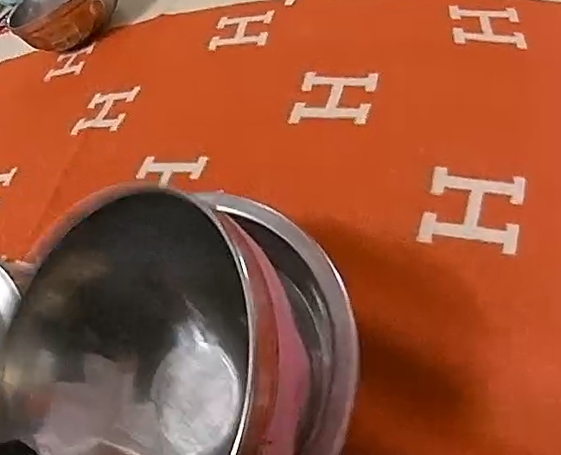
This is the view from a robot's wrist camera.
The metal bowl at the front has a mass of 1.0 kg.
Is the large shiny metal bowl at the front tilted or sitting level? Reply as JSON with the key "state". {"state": "tilted"}
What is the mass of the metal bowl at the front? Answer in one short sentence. The metal bowl at the front has a mass of 1.0 kg.
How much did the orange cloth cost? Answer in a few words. Can't tell from the photo.
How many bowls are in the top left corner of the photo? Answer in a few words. Just one bowl.
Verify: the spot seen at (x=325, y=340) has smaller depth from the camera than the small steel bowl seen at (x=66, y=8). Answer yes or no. yes
